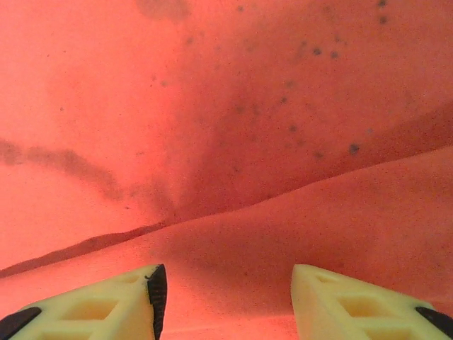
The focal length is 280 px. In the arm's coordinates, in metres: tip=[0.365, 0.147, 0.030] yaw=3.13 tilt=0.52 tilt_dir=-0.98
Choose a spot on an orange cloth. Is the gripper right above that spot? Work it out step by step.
Orange cloth: pixel (159, 115)
Going straight down, the gripper lands at: (236, 268)
Gap right in the picture ≈ -0.037 m
Gap up in the picture ≈ 0.060 m
Picture right, in the arm's axes = (cos(yaw), sin(yaw)) = (cos(3.13), sin(3.13)) = (-1.000, 0.012)
Picture up, in the arm's axes = (-sin(yaw), cos(yaw)) = (-0.012, -1.000)
Move = gap right * picture right + gap up * picture up = -0.037 * (-1.000, 0.012) + 0.060 * (-0.012, -1.000) = (0.036, -0.060) m
New position = tip + move = (0.365, 0.147) + (0.036, -0.060) = (0.401, 0.087) m
Distance to move = sqrt(0.036^2 + (-0.060)^2) = 0.070 m
Lined up (within 0.02 m)? 0.070 >= 0.02, so no
